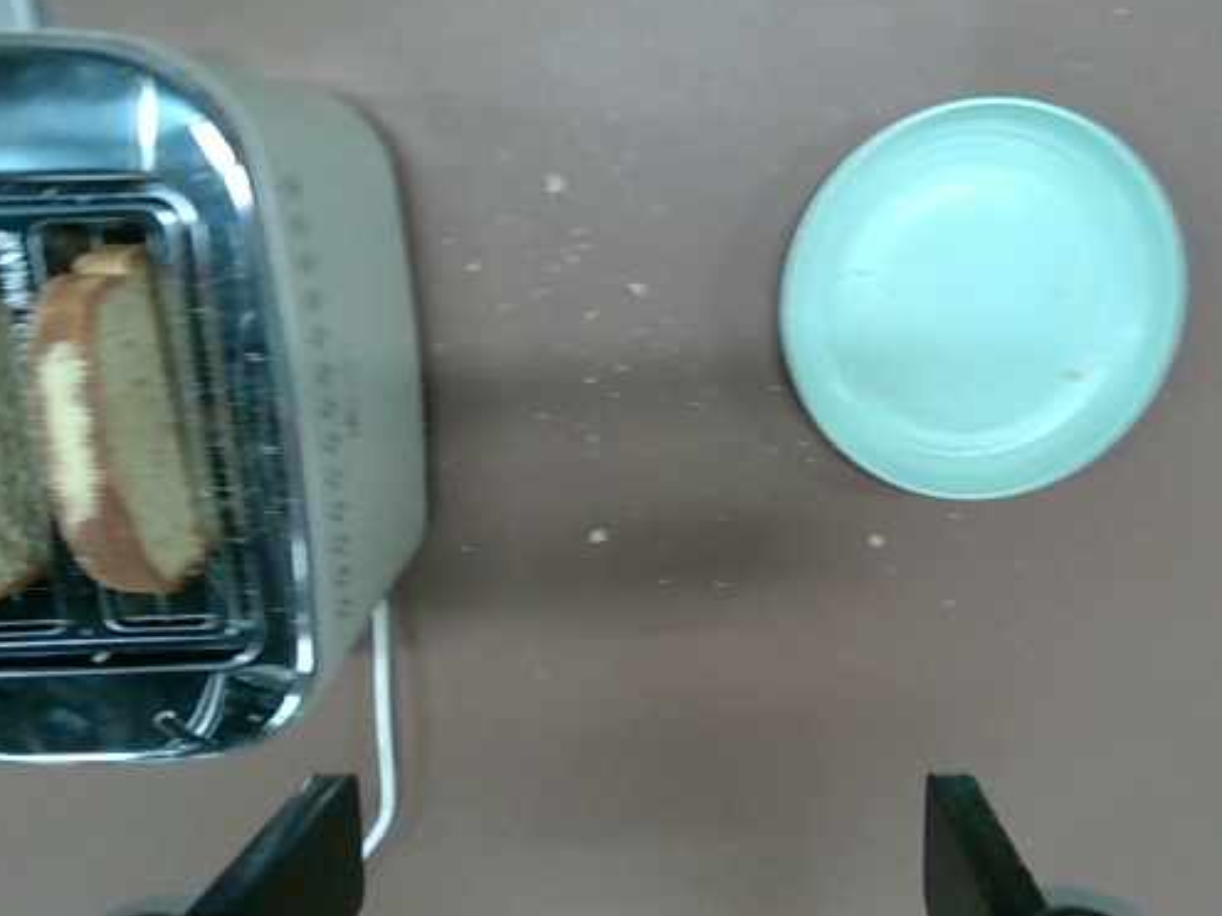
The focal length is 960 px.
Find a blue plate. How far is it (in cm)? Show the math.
Location: (986, 275)
Edge pixels: (781, 298), (1183, 298)
Apparent span = 1183 − 781 = 402 px
Real span ≈ 20.2 cm
Depth = focal length × real span ÷ apparent span = 960 × 20.2 ÷ 402 = 48.2 cm
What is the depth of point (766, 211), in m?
0.479
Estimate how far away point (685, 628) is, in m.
0.535
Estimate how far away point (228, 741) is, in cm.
34.5
